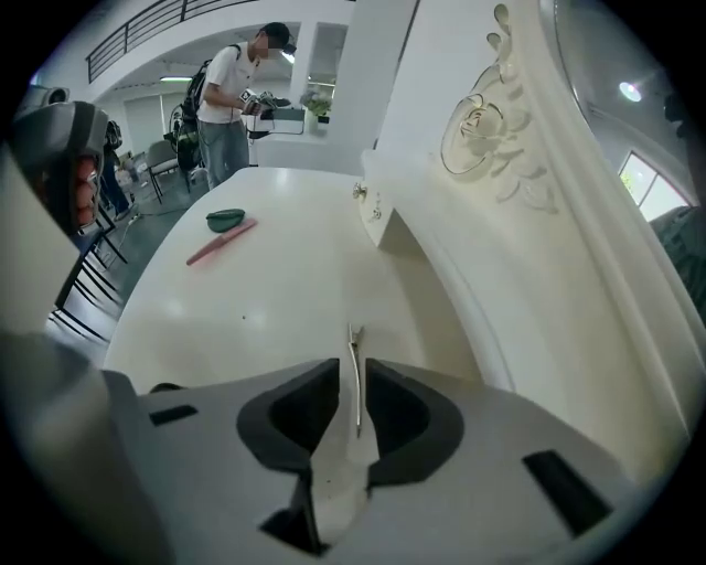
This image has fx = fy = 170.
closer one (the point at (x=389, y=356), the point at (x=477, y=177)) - The point at (x=389, y=356)
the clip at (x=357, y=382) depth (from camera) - 109 millimetres
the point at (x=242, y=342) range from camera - 112 millimetres
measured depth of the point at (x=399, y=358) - 127 millimetres
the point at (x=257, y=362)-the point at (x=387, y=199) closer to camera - The point at (x=257, y=362)
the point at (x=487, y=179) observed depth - 148 millimetres
